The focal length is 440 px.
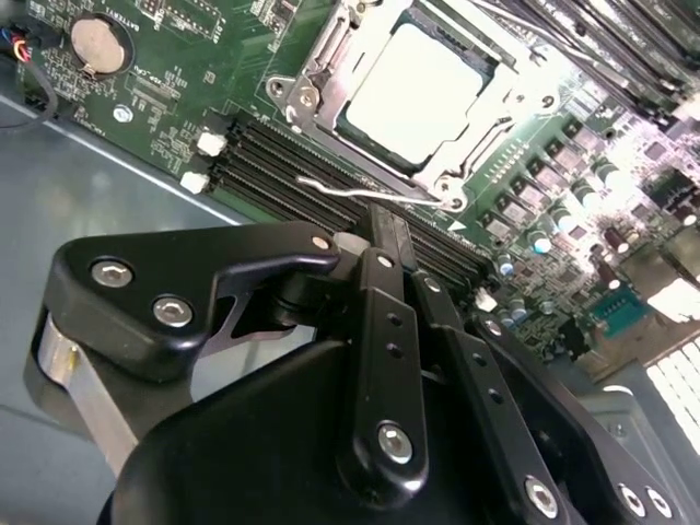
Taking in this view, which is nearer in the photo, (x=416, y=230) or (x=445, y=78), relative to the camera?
(x=445, y=78)

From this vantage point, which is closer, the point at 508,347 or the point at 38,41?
the point at 508,347

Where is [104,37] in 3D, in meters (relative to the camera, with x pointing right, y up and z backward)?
(-0.093, 0.085, -0.164)

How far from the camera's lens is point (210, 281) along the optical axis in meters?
0.082

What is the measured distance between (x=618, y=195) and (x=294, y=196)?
0.147 meters

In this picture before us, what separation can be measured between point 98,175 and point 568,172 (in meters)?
0.201

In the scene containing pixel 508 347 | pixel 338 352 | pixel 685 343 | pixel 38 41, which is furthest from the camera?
pixel 685 343

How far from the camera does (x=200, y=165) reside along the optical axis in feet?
0.591

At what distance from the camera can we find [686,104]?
15.6 centimetres

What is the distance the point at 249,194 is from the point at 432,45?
0.329 ft

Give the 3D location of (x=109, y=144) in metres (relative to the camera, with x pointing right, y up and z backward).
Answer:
(-0.108, 0.052, -0.194)

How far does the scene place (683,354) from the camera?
19.5 cm

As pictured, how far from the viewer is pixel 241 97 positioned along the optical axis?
0.180 meters

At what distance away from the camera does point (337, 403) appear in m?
0.073

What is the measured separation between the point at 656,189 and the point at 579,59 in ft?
0.241

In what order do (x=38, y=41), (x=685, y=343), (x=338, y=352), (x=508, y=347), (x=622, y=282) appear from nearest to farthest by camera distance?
1. (x=338, y=352)
2. (x=508, y=347)
3. (x=38, y=41)
4. (x=685, y=343)
5. (x=622, y=282)

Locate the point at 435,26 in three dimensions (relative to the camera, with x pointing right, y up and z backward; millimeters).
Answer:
(32, 85, -156)

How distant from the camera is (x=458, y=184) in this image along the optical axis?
191 mm

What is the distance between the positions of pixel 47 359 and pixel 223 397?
36 mm

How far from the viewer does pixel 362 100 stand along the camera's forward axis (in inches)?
6.68

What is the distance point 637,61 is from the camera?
161 millimetres

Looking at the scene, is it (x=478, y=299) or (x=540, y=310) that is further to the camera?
(x=540, y=310)

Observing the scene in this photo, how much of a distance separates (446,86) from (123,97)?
13.5 cm
